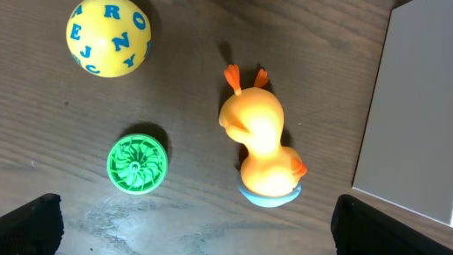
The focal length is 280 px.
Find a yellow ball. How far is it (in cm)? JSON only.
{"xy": [108, 25], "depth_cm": 20.2}
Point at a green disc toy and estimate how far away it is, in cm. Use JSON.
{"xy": [137, 157], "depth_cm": 24.0}
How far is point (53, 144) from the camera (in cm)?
26.0
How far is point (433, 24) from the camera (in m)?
0.23
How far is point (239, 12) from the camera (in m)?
0.28
